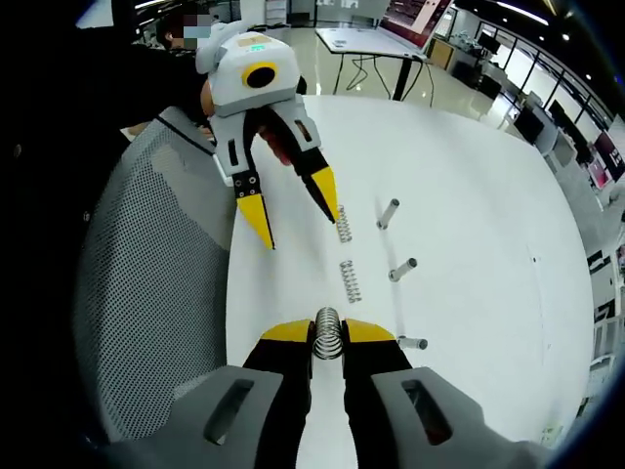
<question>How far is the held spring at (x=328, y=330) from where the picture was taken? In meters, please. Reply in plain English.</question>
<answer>The estimated depth of the held spring at (x=328, y=330) from the camera is 0.114 m.</answer>
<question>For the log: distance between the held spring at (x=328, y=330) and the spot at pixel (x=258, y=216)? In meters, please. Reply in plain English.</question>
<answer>The real-world distance between the held spring at (x=328, y=330) and the spot at pixel (x=258, y=216) is approximately 0.102 m.</answer>
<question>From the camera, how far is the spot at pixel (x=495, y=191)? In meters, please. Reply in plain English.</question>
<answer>Along the camera's viewing axis, the spot at pixel (x=495, y=191) is 0.344 m out.</answer>
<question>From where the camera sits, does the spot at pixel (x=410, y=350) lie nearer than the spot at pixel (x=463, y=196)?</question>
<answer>yes</answer>
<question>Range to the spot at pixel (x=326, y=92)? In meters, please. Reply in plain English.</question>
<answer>The z-distance from the camera to the spot at pixel (x=326, y=92) is 1.805 m.</answer>
